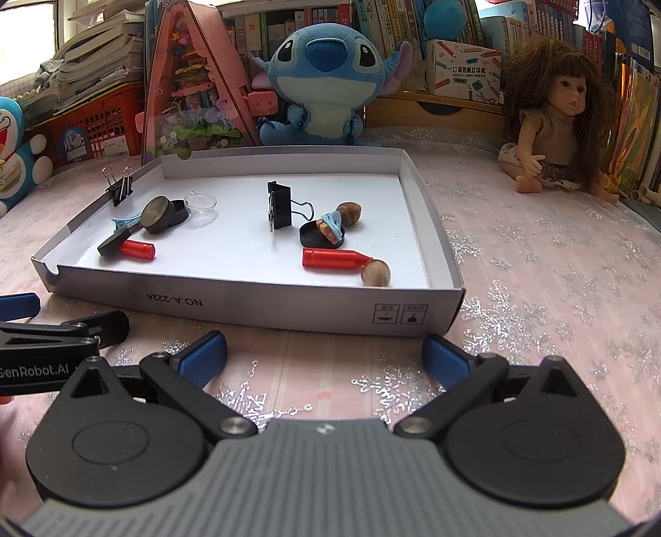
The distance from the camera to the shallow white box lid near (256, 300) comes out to 6 inches.
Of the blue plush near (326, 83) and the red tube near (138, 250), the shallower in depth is the red tube.
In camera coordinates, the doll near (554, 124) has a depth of 12 inches.
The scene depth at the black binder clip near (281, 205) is 9 inches.
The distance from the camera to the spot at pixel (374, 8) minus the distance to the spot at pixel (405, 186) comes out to 4 inches.
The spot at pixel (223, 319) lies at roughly 6 inches from the camera.
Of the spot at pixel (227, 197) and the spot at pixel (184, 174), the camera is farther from the spot at pixel (184, 174).
